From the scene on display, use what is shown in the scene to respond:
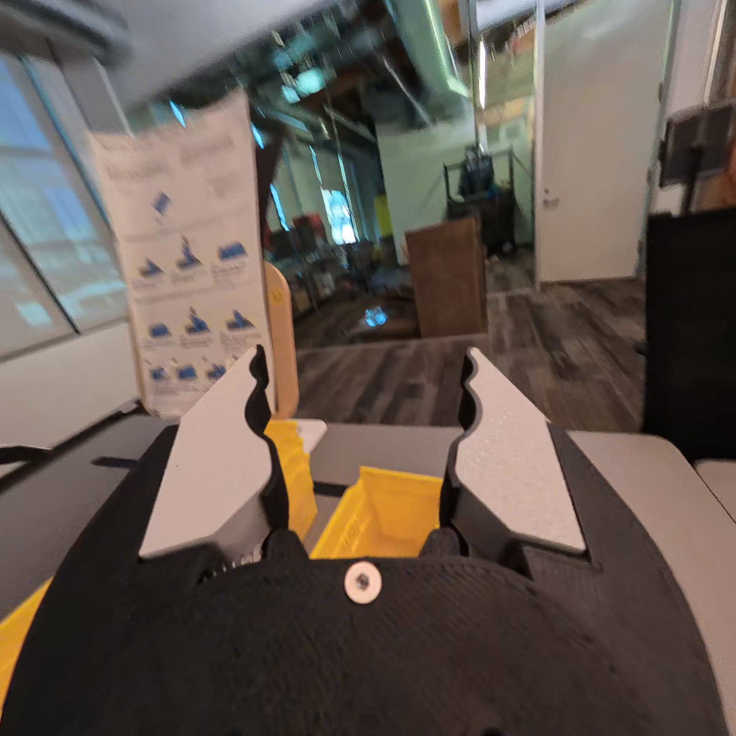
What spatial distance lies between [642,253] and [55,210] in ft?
17.952

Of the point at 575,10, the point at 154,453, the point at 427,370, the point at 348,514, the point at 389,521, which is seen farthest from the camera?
the point at 575,10

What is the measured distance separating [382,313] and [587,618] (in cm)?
354.8

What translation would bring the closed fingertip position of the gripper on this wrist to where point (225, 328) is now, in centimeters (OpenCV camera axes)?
(-21.4, -4.6, 31.4)

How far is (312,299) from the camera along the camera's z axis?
4766mm

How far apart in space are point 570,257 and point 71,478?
4.303m

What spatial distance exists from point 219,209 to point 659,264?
704 millimetres

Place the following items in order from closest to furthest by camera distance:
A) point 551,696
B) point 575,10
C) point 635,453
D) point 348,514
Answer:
1. point 551,696
2. point 348,514
3. point 635,453
4. point 575,10

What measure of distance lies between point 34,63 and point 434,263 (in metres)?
3.498

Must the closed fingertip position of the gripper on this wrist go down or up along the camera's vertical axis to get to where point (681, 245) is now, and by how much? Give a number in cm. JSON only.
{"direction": "up", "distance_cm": 18.4}

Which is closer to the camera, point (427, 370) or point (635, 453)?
point (635, 453)

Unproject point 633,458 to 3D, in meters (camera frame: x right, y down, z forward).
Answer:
(0.366, 0.125, 0.425)

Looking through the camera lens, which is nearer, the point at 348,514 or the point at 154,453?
the point at 154,453

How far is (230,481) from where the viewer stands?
0.071 metres

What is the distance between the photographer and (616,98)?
109.19 inches

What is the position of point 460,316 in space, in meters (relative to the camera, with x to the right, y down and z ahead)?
(0.804, -0.450, 2.692)

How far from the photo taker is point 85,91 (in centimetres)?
257.8

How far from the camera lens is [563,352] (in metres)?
2.163

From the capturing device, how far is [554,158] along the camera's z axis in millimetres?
3129

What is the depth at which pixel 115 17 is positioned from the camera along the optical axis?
7.488ft

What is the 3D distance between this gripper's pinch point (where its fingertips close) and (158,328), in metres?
0.511

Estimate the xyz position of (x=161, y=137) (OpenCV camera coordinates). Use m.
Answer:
(-0.317, -0.354, 0.475)

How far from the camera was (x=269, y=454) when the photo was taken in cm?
7.8

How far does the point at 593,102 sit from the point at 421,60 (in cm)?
233.2

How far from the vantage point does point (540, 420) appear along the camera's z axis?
8.8 centimetres

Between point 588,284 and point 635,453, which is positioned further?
point 588,284

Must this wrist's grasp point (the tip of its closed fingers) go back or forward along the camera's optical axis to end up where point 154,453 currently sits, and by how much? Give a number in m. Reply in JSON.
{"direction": "back", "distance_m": 0.075}
